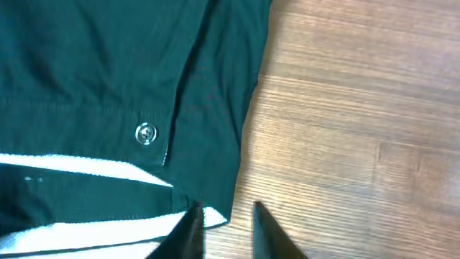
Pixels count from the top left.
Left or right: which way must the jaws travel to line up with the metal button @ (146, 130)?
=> Left
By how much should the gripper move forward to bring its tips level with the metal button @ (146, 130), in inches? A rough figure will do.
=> 3 in
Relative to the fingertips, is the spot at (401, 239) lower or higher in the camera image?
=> Lower
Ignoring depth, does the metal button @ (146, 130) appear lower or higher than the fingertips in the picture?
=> Higher
